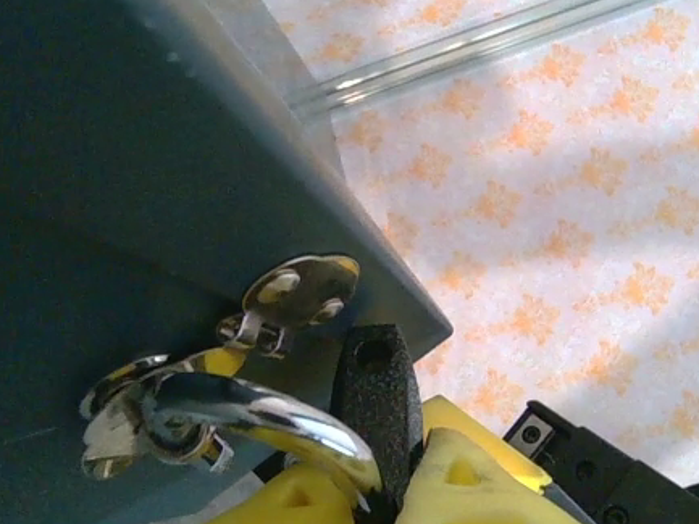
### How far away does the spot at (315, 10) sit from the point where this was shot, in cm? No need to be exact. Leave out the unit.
67

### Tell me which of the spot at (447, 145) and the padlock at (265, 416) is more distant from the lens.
spot at (447, 145)

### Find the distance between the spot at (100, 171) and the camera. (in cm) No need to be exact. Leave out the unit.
6

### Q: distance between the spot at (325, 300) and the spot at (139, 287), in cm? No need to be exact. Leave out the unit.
3

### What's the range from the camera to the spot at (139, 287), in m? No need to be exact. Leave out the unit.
0.08

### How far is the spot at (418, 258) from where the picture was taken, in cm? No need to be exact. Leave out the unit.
75

